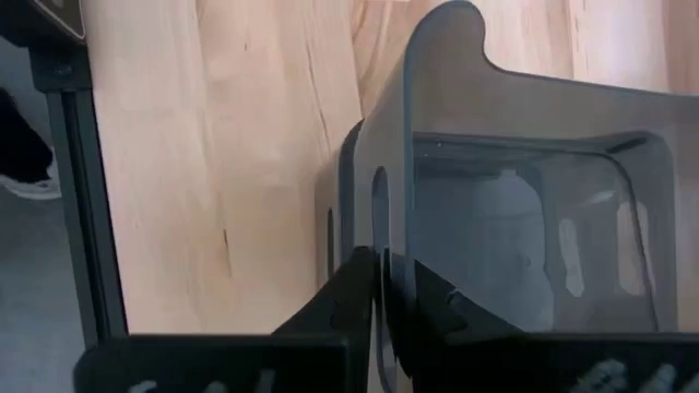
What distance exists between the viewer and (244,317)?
0.675 ft

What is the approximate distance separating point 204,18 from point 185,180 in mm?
94

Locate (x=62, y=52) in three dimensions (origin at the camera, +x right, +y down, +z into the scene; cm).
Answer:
(-14.2, -7.3, 17.5)

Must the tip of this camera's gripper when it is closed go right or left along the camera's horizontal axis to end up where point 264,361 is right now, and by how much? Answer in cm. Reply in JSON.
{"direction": "left", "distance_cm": 1.9}

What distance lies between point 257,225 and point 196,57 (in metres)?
0.10

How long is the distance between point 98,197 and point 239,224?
0.242 ft

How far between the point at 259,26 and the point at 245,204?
0.11m

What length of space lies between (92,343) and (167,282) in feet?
0.16

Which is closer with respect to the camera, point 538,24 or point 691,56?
point 538,24

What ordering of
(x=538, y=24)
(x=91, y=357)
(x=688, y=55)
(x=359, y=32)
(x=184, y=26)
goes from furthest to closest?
(x=688, y=55), (x=538, y=24), (x=359, y=32), (x=184, y=26), (x=91, y=357)

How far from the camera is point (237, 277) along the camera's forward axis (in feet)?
0.67

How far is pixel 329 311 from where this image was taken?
65mm

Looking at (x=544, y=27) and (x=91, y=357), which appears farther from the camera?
(x=544, y=27)

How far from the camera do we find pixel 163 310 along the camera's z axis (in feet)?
0.64

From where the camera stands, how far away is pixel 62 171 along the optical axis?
18.2cm

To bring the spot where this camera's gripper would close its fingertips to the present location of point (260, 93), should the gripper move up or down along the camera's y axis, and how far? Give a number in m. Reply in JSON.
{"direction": "up", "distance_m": 0.082}

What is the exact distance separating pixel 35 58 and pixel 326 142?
0.15 metres

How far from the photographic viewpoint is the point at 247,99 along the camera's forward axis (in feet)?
0.68

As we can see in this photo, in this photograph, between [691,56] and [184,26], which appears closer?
[184,26]

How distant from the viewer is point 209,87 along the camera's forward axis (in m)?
0.20

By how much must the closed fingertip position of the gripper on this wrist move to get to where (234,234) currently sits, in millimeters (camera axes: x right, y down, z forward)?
(-76, 2, 96)

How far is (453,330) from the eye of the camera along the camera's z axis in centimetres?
6.0

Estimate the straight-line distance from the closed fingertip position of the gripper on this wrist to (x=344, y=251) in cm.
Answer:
10.4

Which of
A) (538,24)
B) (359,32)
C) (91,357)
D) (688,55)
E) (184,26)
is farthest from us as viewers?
(688,55)

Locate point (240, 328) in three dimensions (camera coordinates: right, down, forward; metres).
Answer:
(-0.062, 0.075, 0.206)

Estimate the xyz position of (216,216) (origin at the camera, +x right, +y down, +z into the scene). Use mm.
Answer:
(-75, 10, 203)

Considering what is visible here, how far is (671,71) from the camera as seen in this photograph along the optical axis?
31.2 centimetres
